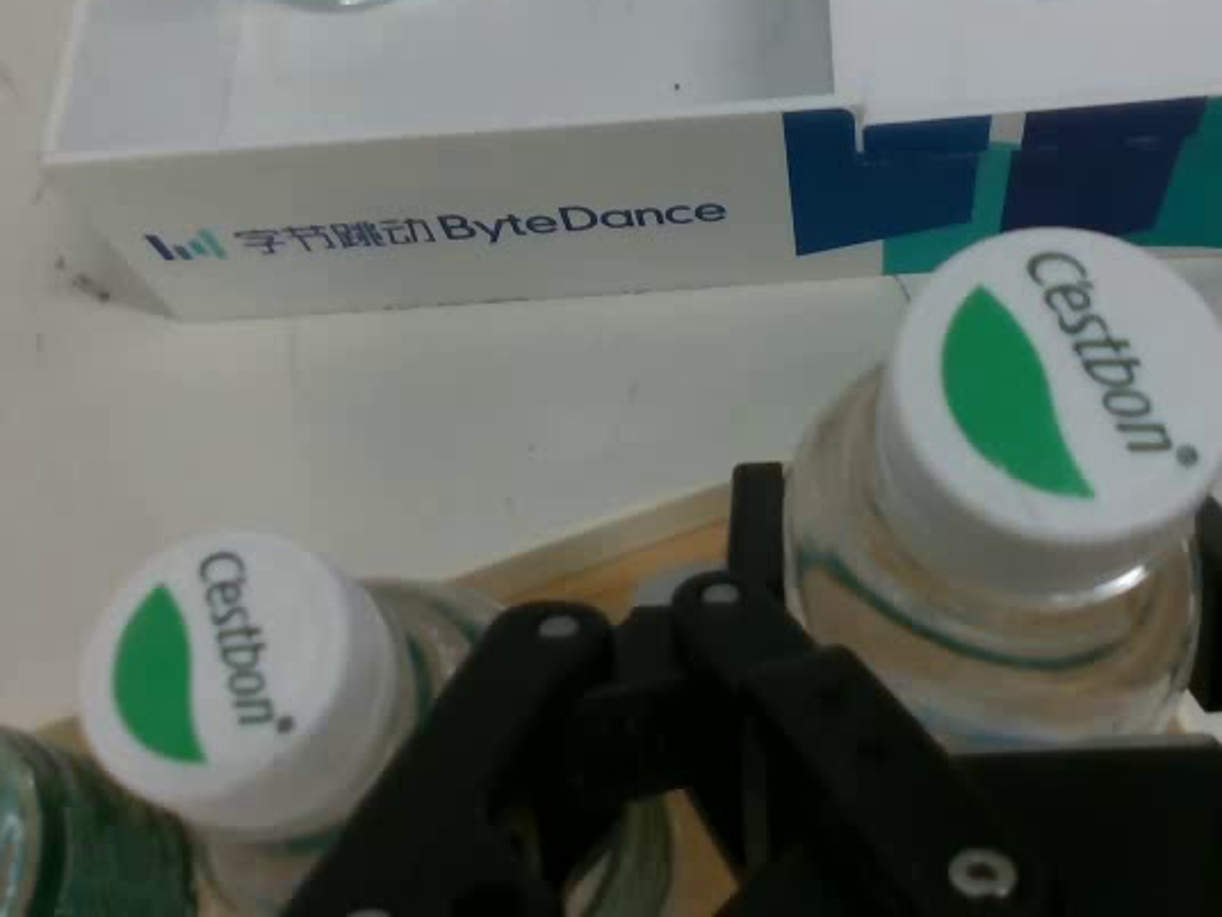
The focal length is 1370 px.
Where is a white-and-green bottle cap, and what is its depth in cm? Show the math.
Pixel: (240, 671)
Endpoints: (94, 629), (382, 732)
Size in the image = sqrt((382 - 94)^2 + (732 - 629)^2) = 306 px
Real size ≈ 3.4 cm
Distance from the camera = focal length * real size / size in the image = 1370 * 3.4 / 306 = 15.2 cm
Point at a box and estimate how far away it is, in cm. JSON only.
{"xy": [707, 51], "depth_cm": 43.3}
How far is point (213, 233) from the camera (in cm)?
36.3
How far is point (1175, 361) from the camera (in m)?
0.135
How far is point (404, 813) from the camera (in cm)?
11.1
